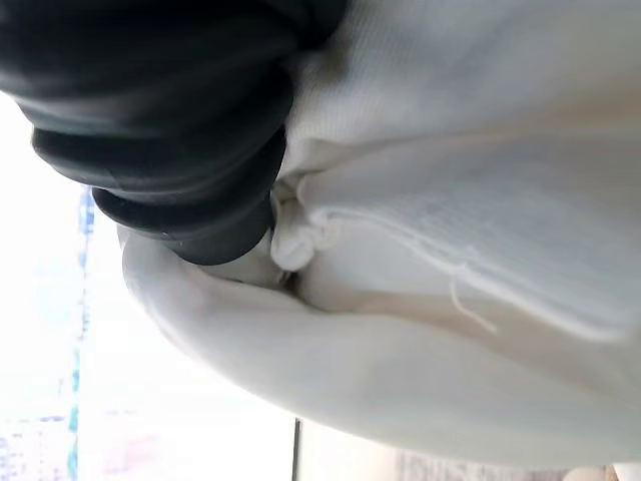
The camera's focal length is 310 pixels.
Depth-wise, how much farther is the point at (x=573, y=452) than the point at (x=225, y=171)? Roughly is fine.
Answer:
by 2 cm
Checking: how far is the point at (x=447, y=257) from my camera right now? Roughly is fine.
Answer:
Approximately 7 cm.
Is the point at (x=637, y=175) less than 10 cm from the camera?
Answer:
yes
Guess how far the point at (x=532, y=128) is from the lens. Roughly is fine.
Answer:
It's 7 cm away.
